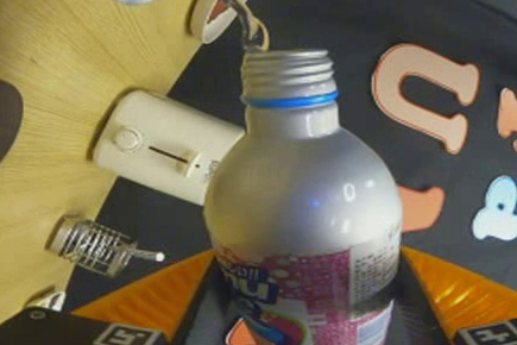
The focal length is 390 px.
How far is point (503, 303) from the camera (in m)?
0.089
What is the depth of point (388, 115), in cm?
88.6
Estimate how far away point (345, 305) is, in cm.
10.8
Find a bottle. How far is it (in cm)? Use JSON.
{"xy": [303, 200], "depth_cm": 10.0}
